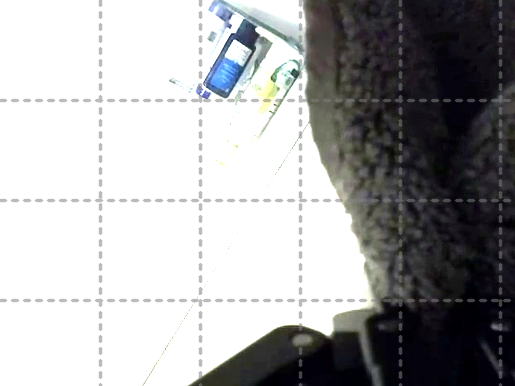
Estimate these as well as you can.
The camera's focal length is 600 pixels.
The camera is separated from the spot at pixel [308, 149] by 74.0 centimetres.
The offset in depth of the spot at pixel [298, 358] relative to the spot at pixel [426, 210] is -2.5 centimetres.
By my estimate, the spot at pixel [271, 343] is 11.7 centimetres from the camera.
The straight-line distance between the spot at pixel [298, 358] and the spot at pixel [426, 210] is 4.9 centimetres.
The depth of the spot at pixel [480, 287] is 13.6 centimetres.
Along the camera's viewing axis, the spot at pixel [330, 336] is 12.0 centimetres out.
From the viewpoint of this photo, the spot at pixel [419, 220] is 13.6 centimetres away.
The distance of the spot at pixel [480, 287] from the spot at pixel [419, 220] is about 2.2 centimetres.
